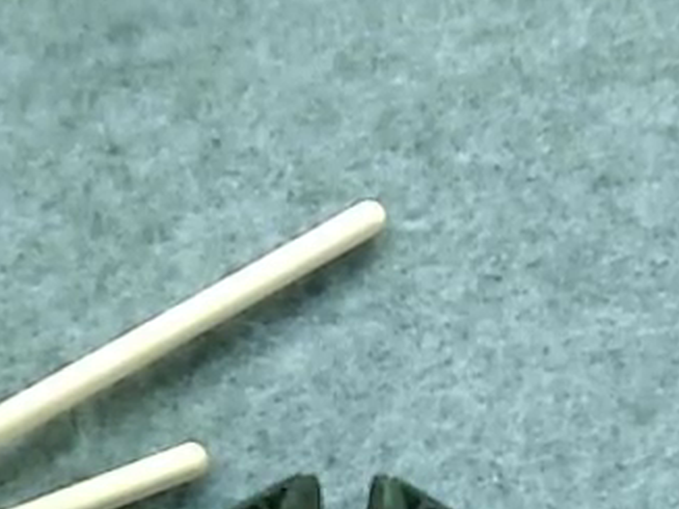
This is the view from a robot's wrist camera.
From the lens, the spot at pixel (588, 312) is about 22.4 cm away.
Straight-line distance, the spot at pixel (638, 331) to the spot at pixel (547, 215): 3.5 cm.
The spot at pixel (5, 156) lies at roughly 22.9 cm from the camera.
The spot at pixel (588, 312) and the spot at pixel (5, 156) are 14.4 cm apart.
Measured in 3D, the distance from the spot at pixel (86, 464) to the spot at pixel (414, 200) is 9.8 cm.
